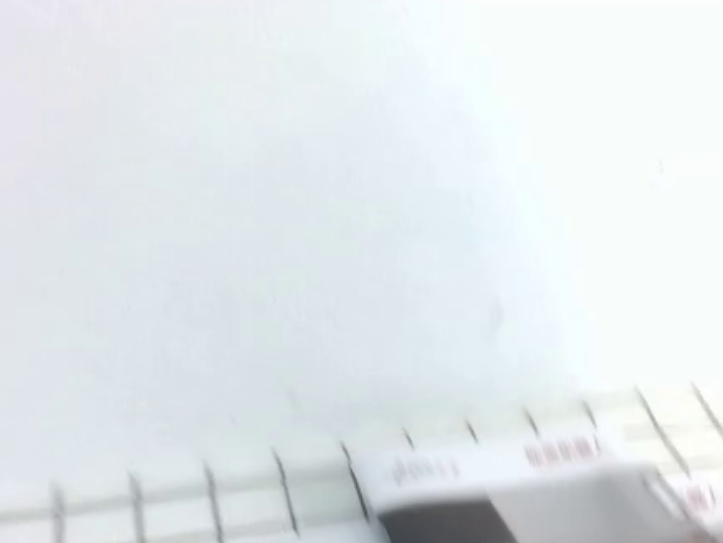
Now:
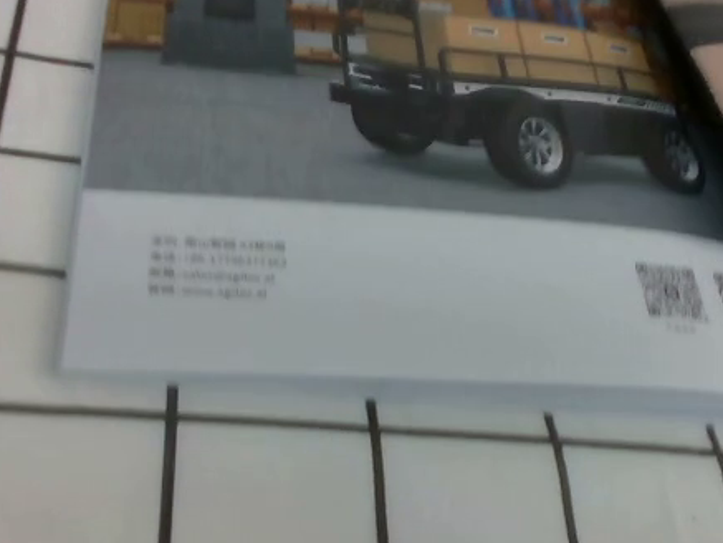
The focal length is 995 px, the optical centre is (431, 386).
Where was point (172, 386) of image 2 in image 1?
out of view
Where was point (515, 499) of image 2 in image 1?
out of view
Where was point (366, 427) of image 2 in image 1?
out of view
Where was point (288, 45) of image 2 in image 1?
out of view
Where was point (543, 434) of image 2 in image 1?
out of view
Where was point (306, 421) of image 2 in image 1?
out of view
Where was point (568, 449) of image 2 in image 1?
out of view
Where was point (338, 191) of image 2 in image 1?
out of view
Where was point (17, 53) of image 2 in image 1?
out of view
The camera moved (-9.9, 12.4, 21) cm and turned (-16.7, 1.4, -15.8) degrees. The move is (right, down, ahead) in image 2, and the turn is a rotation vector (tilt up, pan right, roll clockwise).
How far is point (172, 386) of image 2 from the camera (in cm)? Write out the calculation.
In image 1: out of view, so can't triangulate
Depth by eye ≈ 23.9 cm
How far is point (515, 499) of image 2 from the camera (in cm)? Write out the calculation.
In image 1: out of view, so can't triangulate
Depth by eye ≈ 24.8 cm
